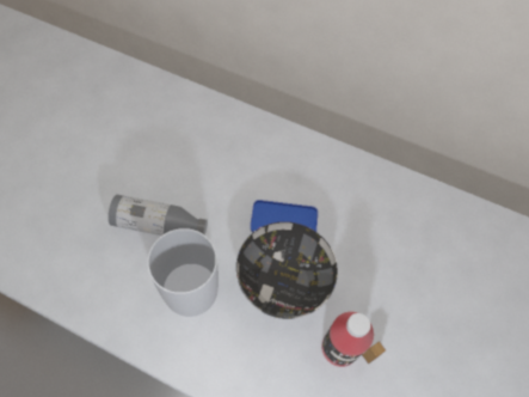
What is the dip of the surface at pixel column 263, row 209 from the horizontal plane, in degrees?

1°

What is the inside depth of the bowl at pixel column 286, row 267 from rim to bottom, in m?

0.07 m

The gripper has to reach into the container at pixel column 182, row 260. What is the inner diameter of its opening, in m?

0.10 m

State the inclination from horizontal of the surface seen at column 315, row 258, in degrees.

58°

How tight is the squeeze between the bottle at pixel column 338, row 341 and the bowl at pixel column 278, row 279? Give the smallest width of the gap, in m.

0.03 m

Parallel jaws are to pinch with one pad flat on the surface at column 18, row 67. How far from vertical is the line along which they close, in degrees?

0°

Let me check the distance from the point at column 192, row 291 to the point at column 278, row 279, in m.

0.20 m

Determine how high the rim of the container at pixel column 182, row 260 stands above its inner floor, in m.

0.13 m

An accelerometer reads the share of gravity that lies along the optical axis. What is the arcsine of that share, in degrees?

61°

